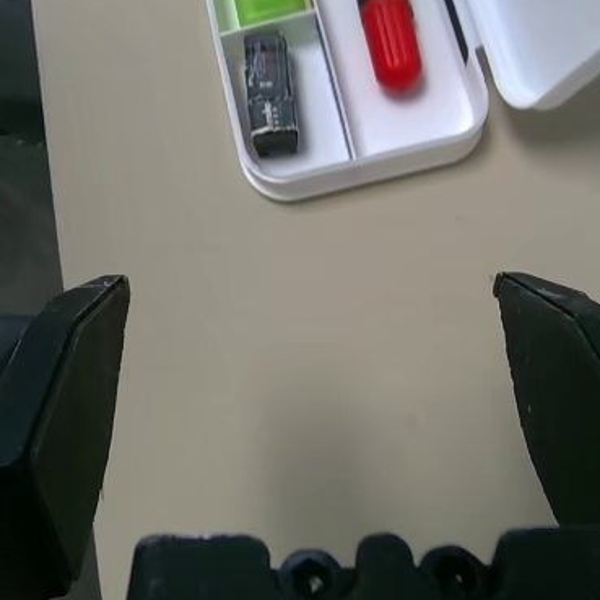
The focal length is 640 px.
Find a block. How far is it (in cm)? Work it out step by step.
Pixel: (267, 83)
Endpoints: (262, 32), (277, 154)
Apparent size = √((277 − 262)² + (154 − 32)²) = 123 px
Actual size ≈ 4.6 cm
Depth = focal length × actual size / apparent size = 640 × 4.6 / 123 = 23.9 cm
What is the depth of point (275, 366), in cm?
21.4
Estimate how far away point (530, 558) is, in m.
0.060
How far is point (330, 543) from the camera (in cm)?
19.8
